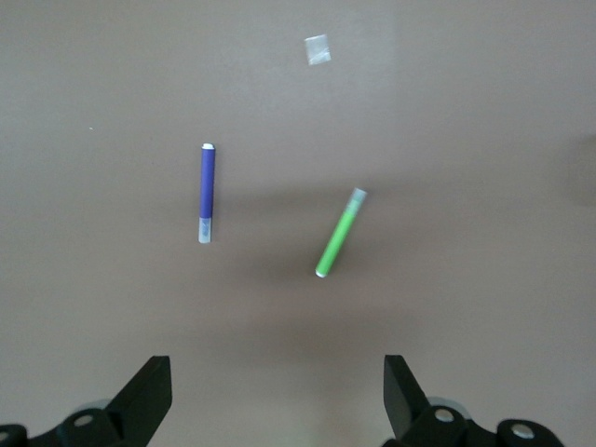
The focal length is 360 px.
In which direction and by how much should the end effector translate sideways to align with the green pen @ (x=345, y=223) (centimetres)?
right 6.8
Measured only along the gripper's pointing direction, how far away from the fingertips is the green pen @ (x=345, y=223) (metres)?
0.321
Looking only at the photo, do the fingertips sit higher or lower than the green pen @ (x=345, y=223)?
lower
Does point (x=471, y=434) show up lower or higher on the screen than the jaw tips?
lower
